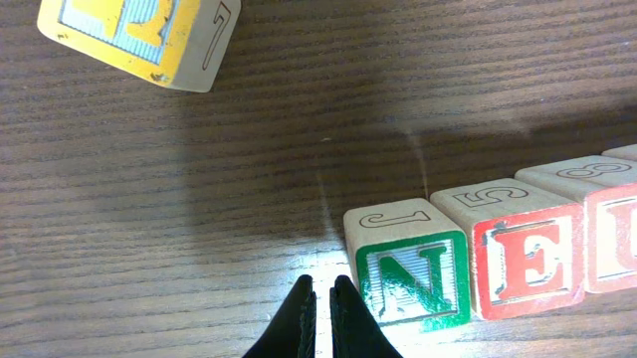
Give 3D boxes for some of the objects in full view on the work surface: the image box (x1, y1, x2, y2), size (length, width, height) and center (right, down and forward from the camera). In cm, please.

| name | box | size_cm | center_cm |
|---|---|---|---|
| red letter block | [431, 179, 584, 320] | [3.1, 3.0, 3.1] | [5.5, 1.9, 9.9] |

